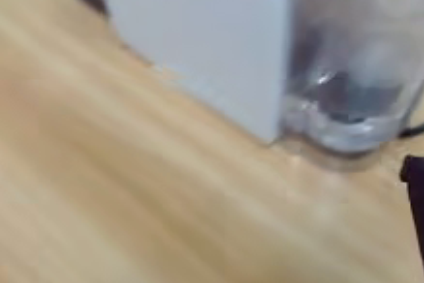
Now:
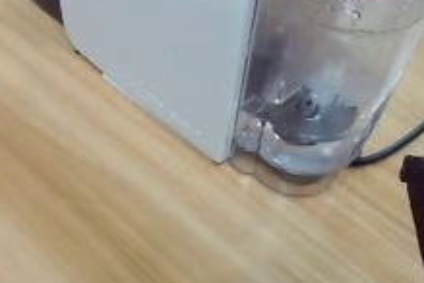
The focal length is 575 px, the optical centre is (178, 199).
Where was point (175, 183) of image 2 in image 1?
[227, 167]
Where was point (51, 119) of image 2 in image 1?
[107, 115]
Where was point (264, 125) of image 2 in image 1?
[309, 106]
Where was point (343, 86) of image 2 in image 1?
[383, 67]
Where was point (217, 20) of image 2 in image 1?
[256, 16]
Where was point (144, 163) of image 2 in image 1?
[197, 151]
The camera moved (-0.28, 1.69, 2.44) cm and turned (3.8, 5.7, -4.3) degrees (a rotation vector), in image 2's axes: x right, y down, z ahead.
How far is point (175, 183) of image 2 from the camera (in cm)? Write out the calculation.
In image 1: (227, 167)
Lens distortion: small
Without the rotation = (227, 167) rotated by (-3.8, -5.7, 4.3) degrees = (171, 207)
Disparity in y = 207 - 183 = 24 px
Pixels from centre = 207 - 199 = 8 px
Depth = (focal length * move down - pixels from centre * move ahead) / disparity = (575 * 1.69 - 8 * 2.44) / 24 = (971.75 - 19.52) / 24 = 952.23 / 24 = 39.7 cm
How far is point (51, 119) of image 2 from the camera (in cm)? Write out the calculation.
In image 1: (107, 115)
Lens distortion: small
Without the rotation = (107, 115) rotated by (-3.8, -5.7, 4.3) degrees = (54, 145)
Disparity in y = 145 - 119 = 26 px
Pixels from centre = 145 - 199 = -54 px
Depth = (focal length * move down - pixels from centre * move ahead) / disparity = (575 * 1.69 - (-54) * 2.44) / 26 = (971.75 - (-131.76)) / 26 = 1103.51 / 26 = 42.4 cm
